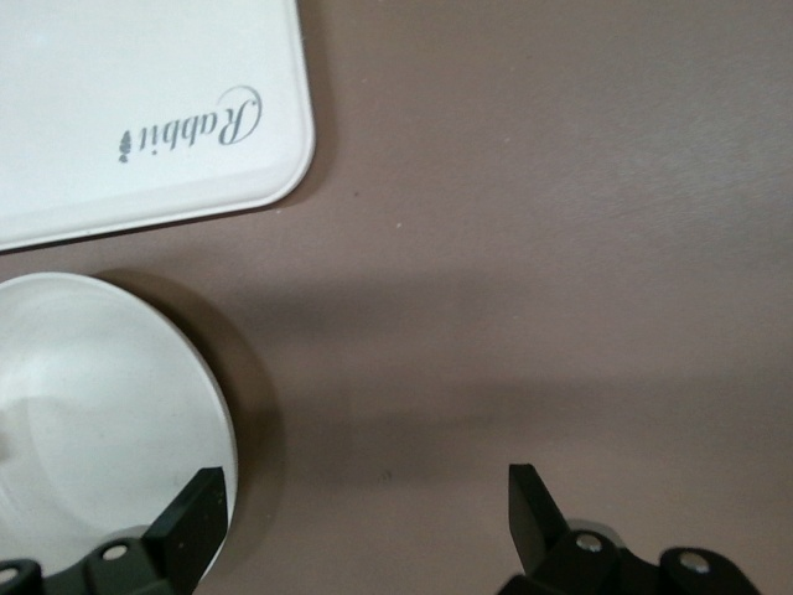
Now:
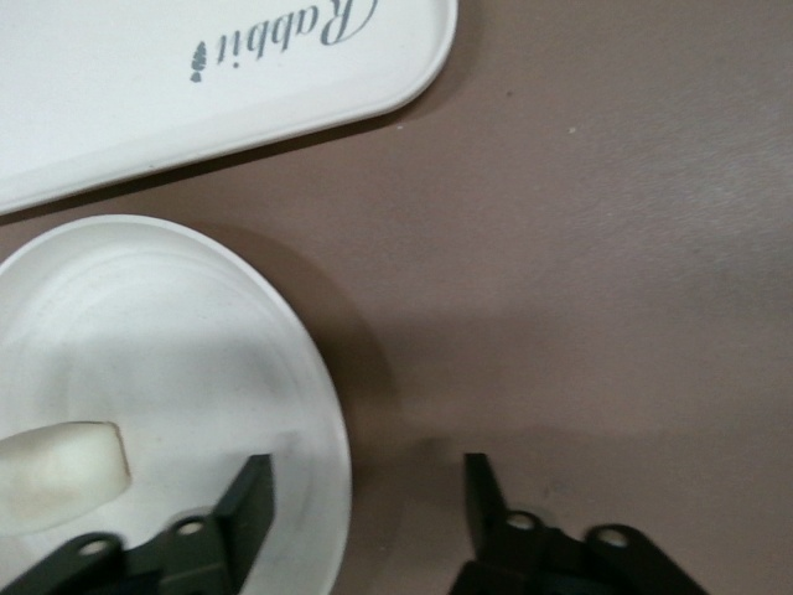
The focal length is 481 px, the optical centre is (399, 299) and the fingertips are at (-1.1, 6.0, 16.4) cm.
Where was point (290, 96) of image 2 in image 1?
[196, 181]
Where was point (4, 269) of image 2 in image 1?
out of view
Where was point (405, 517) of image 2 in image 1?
[285, 494]
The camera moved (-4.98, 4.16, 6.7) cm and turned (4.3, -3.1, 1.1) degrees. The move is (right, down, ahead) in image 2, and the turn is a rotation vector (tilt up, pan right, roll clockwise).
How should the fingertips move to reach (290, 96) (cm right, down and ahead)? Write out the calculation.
Same point in image 1: (196, 181)
Lens distortion: small
Corrected for the turn = (196, 181) rotated by (-4.3, 3.1, -1.1) degrees = (227, 224)
Disparity in y = 224 - 96 = 128 px
Pixels from centre = 224 - 299 = -75 px
Depth = (focal length * move down - pixels from centre * move ahead) / disparity = (481 * 4.16 - (-75) * 6.7) / 128 = (2000.96 - (-502.5)) / 128 = 2503.46 / 128 = 19.6 cm
Right of the camera = (x - centre x) * depth / focal length = (290 - 399) * 19.6 / 481 = -4.4 cm
Down from the camera = (y - centre y) * depth / focal length = (96 - 299) * 19.6 / 481 = -8.3 cm
Offset = (right, down, depth) - fingertips = (-4.4, -8.3, 19.6) - (-1.1, 6.0, 16.4) = (-3.3, -14.3, 3.2) cm
Between the fingers? no
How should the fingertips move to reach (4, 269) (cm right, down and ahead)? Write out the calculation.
Same point in image 1: out of view, so can't triangulate
Depth by eye ≈ 20.5 cm
Right of the camera ≈ -17.1 cm
Down from the camera ≈ -1.3 cm
Offset = (right, down, depth) - fingertips = (-17.1, -1.3, 20.5) - (-1.1, 6.0, 16.4) = (-16.0, -7.3, 4.1) cm
Between the fingers? no
